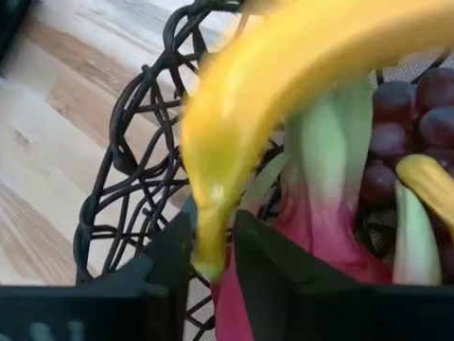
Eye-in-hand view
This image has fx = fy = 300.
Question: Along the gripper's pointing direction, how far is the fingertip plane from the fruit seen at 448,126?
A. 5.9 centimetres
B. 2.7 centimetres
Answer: B. 2.7 centimetres

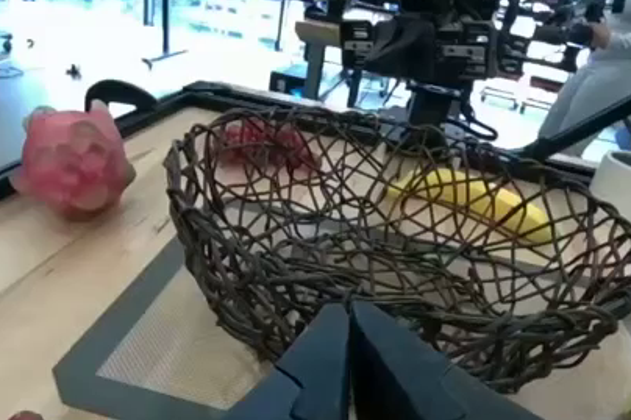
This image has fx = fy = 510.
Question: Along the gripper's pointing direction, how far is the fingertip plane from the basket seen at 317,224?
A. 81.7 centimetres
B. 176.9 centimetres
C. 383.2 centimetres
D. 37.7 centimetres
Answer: D. 37.7 centimetres

